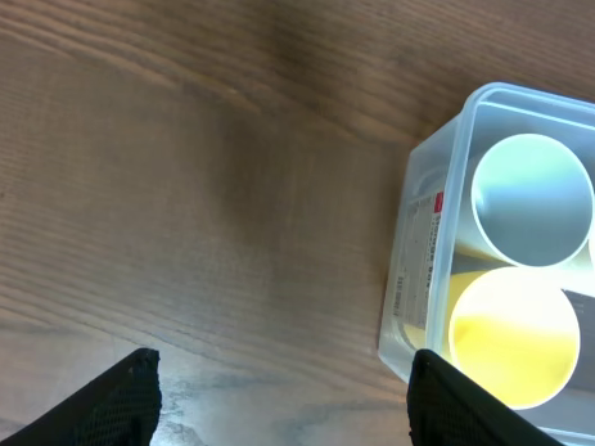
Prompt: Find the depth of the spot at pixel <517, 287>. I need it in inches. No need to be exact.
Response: 9 in

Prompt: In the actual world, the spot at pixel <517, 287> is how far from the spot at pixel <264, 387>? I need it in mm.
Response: 174 mm

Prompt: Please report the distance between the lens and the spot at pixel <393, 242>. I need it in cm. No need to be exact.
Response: 31 cm

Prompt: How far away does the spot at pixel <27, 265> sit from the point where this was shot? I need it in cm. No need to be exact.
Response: 27 cm

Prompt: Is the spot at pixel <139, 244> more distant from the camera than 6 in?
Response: Yes

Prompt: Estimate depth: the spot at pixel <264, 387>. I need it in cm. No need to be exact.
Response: 29 cm

